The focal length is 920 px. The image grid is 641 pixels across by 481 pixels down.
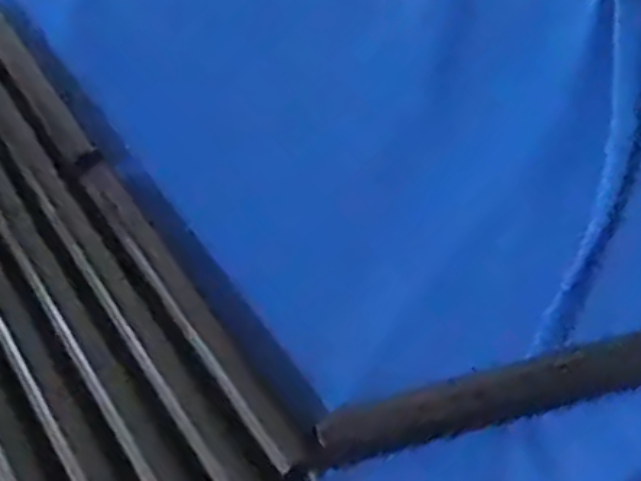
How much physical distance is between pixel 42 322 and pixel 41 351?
18mm

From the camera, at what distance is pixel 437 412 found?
41.7 centimetres

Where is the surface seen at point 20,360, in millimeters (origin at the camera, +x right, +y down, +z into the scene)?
(-144, 57, 444)

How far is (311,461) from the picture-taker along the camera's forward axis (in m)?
0.400

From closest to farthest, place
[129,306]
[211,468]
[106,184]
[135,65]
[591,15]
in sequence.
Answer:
[211,468], [129,306], [106,184], [591,15], [135,65]

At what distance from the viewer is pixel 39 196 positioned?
51.8 centimetres

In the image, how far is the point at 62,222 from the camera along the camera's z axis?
0.504m

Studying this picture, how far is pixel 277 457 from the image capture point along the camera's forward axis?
400 mm

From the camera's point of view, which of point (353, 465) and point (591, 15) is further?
point (591, 15)

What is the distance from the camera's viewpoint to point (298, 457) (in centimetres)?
40.0

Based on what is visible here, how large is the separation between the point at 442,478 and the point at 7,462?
0.191 m

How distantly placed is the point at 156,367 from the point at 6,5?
0.392m

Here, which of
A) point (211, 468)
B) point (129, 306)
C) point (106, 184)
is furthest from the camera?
point (106, 184)

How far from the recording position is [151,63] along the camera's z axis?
0.711 meters

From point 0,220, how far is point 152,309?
113 mm

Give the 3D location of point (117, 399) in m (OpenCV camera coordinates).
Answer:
(-0.093, 0.073, 0.425)

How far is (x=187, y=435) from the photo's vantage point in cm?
41.0

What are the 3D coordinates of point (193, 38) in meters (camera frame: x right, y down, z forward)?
(-0.101, -0.160, 0.730)

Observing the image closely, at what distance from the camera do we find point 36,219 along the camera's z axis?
1.662ft

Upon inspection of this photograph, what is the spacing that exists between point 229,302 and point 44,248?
10.6cm

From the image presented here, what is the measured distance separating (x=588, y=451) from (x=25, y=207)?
1.055 ft

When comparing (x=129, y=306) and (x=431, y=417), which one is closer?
(x=431, y=417)
